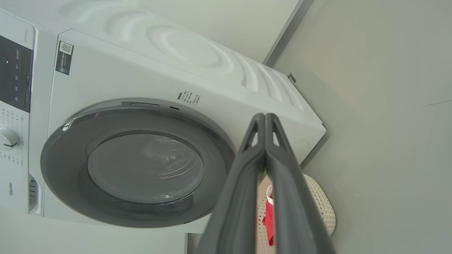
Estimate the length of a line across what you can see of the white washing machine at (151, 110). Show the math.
Actual span ≈ 70.6 cm
Edges: (141, 227), (159, 18)
Span in the image = √((159 − 141)² + (227 − 18)²) = 210 px
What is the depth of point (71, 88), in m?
0.44
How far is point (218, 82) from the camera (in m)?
0.55
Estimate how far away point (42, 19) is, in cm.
39.9
